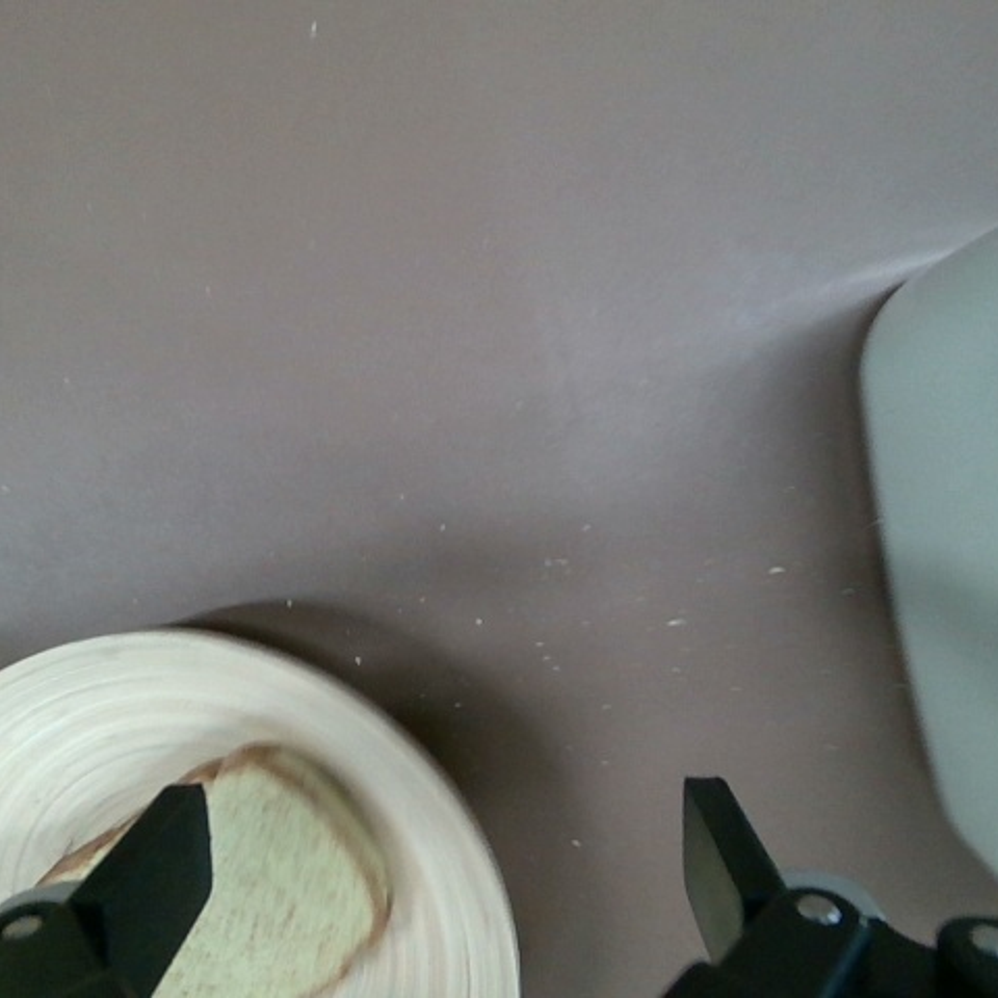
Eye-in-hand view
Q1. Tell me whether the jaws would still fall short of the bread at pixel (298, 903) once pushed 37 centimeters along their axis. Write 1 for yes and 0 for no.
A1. 0

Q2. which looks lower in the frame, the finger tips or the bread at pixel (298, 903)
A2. the bread at pixel (298, 903)

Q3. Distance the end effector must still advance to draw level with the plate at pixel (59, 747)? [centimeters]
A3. ~18.9 centimeters

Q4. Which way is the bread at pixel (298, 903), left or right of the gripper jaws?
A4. left

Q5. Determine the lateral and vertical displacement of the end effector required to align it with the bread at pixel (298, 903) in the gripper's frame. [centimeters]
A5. left: 7.2 centimeters, down: 12.7 centimeters

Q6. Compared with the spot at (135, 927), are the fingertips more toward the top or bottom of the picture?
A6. top

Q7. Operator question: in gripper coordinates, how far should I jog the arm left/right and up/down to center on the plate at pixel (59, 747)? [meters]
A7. left: 0.185 meters, down: 0.073 meters

